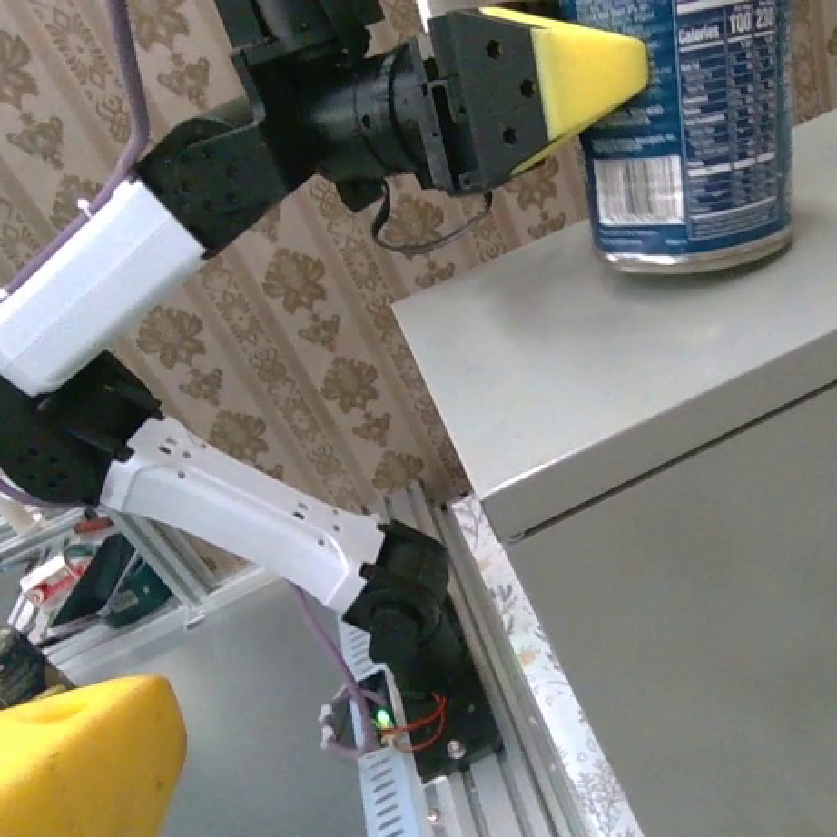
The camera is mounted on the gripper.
**what correction lines the end effector up with the taller blue-label can? horizontal and vertical
(in centimeters)**
right 5.9 centimeters, then up 5.1 centimeters

**How far ahead of your fingertips is the taller blue-label can, counting only the way the gripper faces (centimeters)?**
20.1 centimeters

